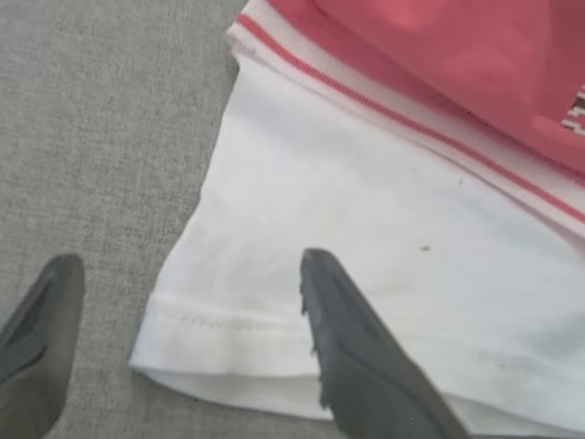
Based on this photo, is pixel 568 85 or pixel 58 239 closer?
pixel 58 239

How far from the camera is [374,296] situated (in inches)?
5.85

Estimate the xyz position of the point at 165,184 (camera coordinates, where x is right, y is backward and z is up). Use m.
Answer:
(-0.034, -0.145, 0.009)

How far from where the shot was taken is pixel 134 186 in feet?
0.461

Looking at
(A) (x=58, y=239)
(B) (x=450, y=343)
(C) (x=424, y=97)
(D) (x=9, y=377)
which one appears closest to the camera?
(D) (x=9, y=377)

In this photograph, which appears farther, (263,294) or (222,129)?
(222,129)

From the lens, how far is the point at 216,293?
13.0cm

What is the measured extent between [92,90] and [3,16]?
3.8 centimetres

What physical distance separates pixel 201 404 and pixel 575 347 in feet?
0.337

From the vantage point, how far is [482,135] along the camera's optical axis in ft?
0.590

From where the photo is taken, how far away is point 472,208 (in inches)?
6.75

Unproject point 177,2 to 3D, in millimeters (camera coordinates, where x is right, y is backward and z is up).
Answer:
(-39, -185, 75)

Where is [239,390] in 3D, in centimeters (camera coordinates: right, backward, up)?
(-1.2, -12.5, -3.9)

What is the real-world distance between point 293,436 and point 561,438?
0.077 meters

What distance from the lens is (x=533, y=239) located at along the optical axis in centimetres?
17.2

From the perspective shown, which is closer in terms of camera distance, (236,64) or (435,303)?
(435,303)

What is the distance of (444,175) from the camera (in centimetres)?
17.3

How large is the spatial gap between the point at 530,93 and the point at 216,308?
110mm

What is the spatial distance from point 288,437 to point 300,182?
2.67 inches

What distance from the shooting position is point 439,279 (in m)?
0.159

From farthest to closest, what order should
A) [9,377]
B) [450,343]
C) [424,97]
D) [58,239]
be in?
[424,97], [450,343], [58,239], [9,377]

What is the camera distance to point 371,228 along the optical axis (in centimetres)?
15.9

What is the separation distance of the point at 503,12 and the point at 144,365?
0.139 m
